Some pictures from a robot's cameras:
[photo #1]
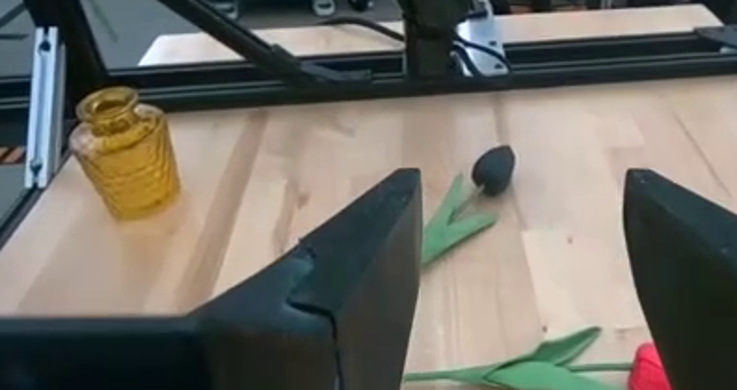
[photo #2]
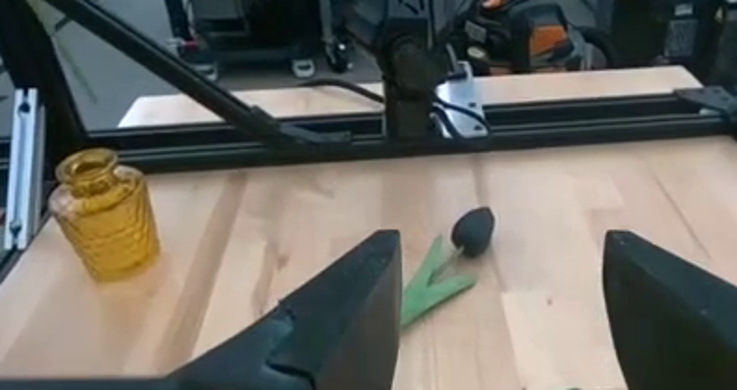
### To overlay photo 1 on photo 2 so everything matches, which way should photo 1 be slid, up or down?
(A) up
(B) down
B

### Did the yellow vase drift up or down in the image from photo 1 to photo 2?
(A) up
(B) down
B

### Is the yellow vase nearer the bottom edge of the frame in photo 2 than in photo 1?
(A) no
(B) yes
B

